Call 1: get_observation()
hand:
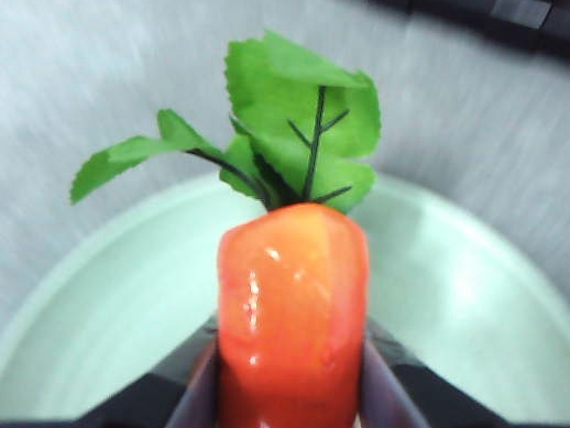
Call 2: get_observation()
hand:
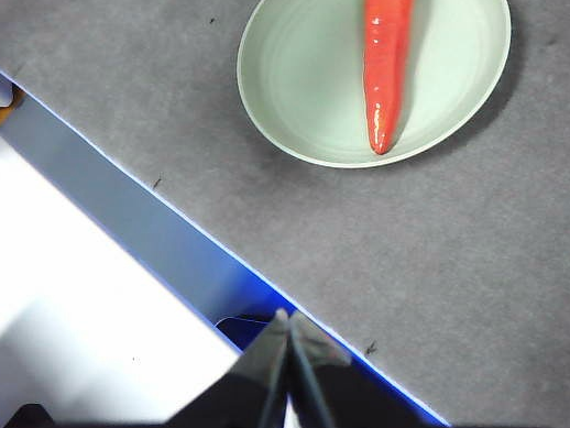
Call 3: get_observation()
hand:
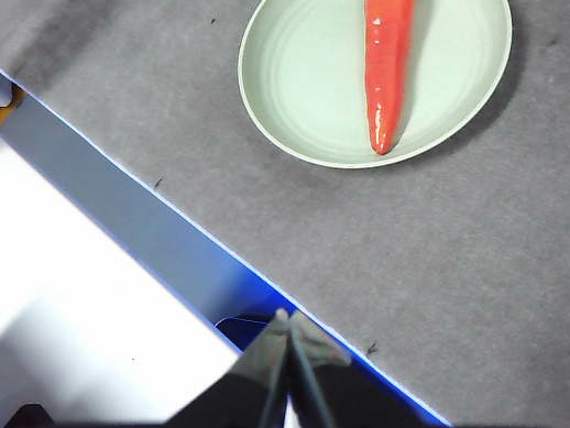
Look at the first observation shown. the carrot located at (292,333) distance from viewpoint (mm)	100
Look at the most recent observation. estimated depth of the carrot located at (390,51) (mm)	353
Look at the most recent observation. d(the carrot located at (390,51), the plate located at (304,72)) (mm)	78
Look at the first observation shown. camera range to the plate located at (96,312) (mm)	200
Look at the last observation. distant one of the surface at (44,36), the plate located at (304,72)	surface at (44,36)
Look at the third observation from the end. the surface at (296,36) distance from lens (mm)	262
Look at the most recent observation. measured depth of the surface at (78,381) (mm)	389
